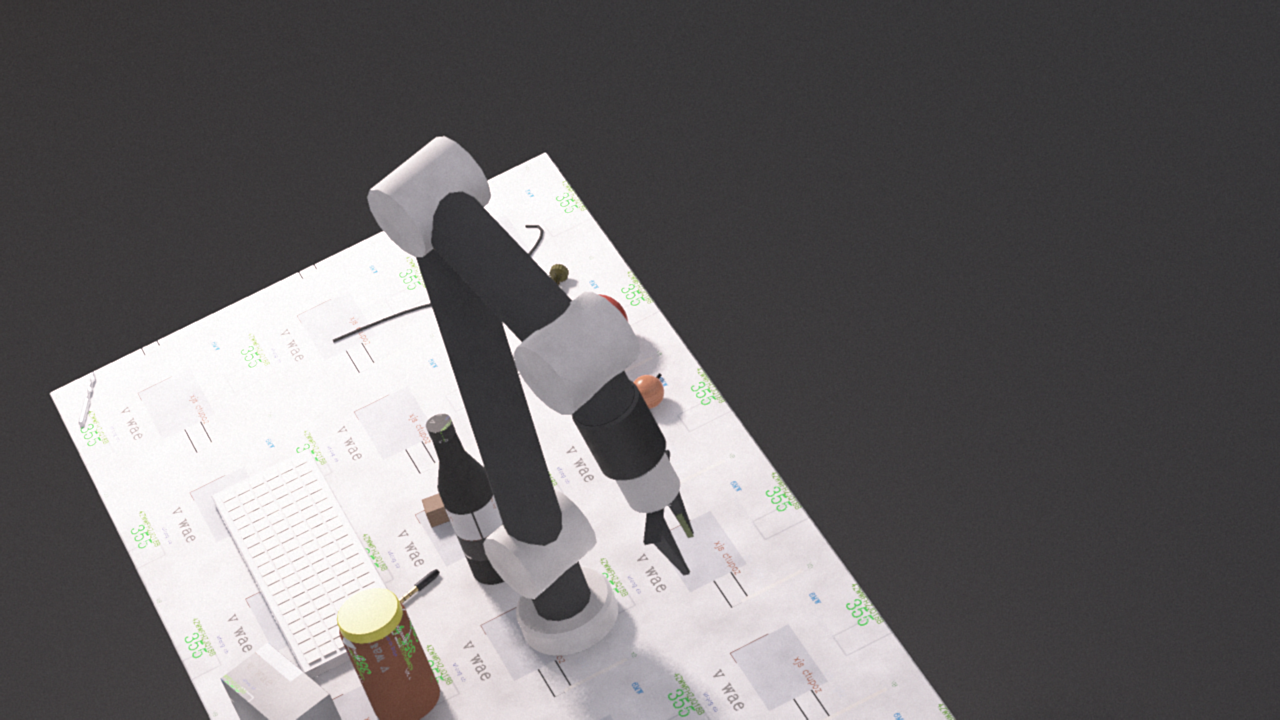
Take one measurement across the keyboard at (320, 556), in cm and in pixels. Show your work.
True size ≈ 12.9 cm
Edges: (260, 588), (358, 537)
Size in the image = √((358 - 260)² + (588 - 537)²) = 110 px
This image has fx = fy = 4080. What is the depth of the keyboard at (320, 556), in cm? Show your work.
Depth = focal length × true size / size in the image = 4080 × 12.9 / 110 = 478.5 cm
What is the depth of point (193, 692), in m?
5.98
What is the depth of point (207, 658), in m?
4.69
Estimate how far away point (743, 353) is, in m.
6.21
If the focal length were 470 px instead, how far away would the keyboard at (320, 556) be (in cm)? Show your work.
Depth = focal length × true size / size in the image = 470 × 12.9 / 110 = 55.1 cm
